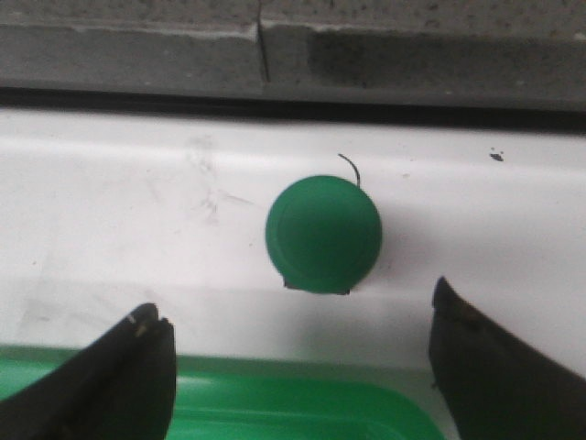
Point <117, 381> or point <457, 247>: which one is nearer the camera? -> point <117, 381>
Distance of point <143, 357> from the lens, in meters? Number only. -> 0.097
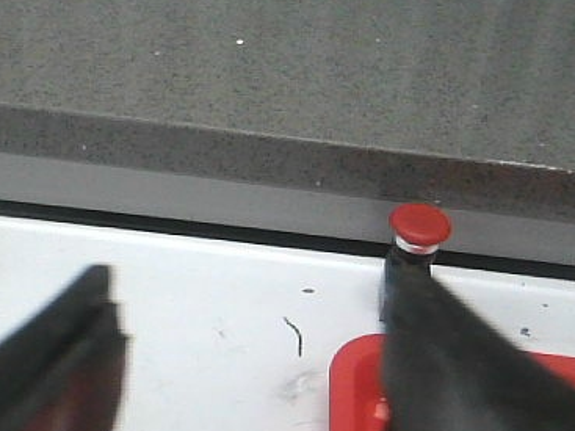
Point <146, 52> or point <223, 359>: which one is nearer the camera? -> point <223, 359>
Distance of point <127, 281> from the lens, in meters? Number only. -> 0.536
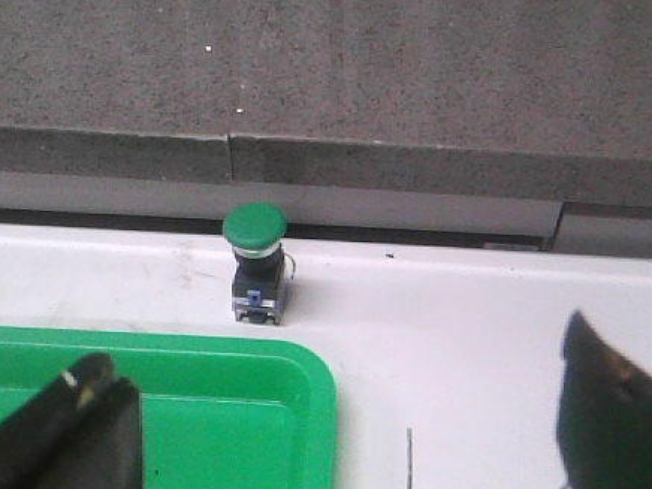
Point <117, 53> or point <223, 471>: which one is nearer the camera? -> point <223, 471>
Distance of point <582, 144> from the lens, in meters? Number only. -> 0.461
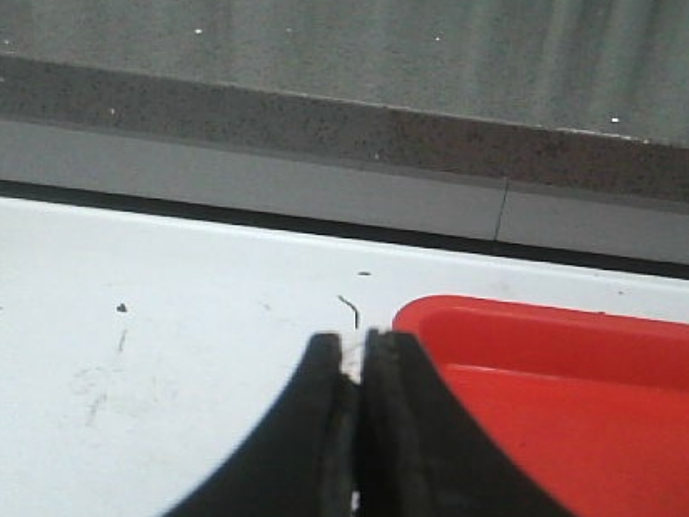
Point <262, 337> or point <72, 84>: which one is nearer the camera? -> point <262, 337>
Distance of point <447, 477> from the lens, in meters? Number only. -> 0.081
